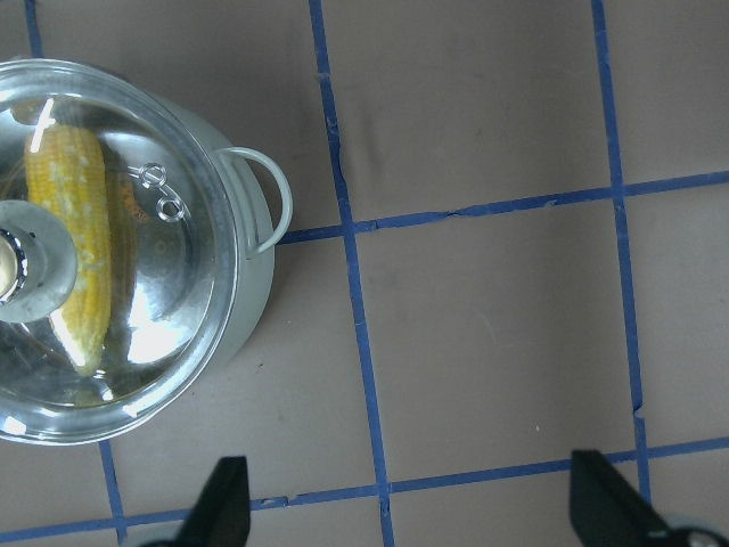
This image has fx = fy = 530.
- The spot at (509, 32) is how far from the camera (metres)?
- The camera is 0.447 m from the spot at (509, 32).
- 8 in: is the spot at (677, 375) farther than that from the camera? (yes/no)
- Yes
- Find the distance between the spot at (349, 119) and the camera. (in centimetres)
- It's 45.4 cm away.
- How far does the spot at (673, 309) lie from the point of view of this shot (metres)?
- Around 0.465 m.
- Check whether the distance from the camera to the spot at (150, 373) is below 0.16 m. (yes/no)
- No
